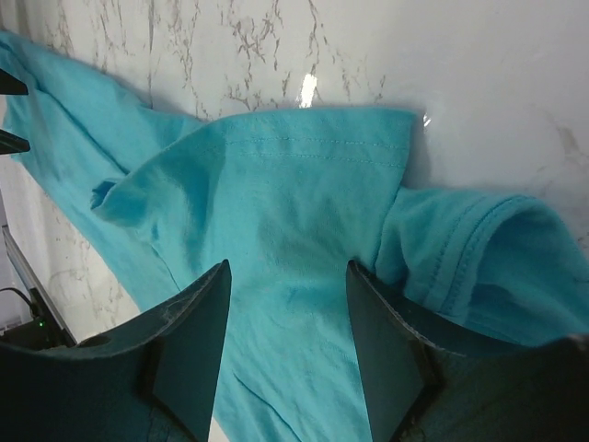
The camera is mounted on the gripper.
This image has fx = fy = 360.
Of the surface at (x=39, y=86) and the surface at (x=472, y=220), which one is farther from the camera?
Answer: the surface at (x=39, y=86)
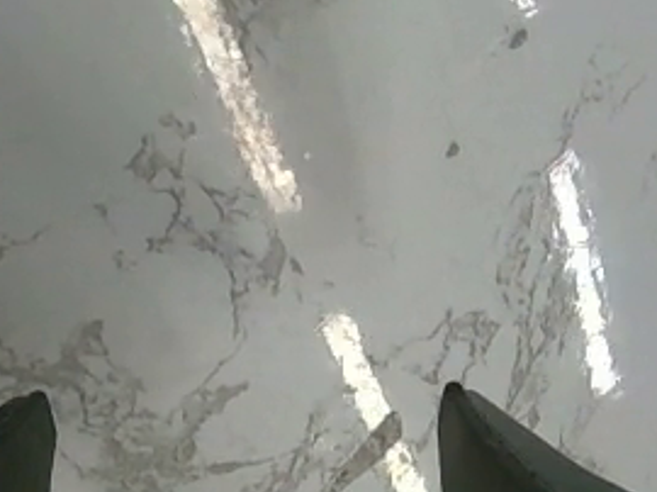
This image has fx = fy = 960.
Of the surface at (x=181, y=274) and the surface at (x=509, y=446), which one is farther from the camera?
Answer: the surface at (x=181, y=274)
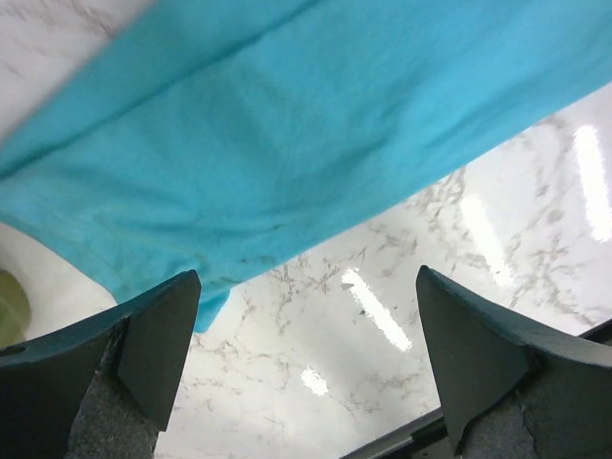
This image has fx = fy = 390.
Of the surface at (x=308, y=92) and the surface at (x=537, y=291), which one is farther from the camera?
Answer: the surface at (x=537, y=291)
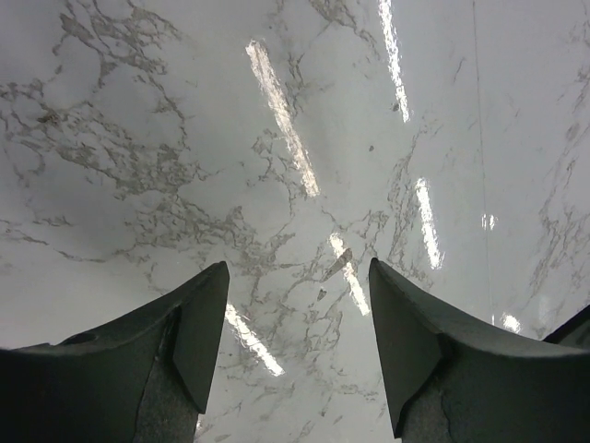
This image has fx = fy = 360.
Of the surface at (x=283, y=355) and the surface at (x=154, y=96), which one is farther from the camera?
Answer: the surface at (x=283, y=355)
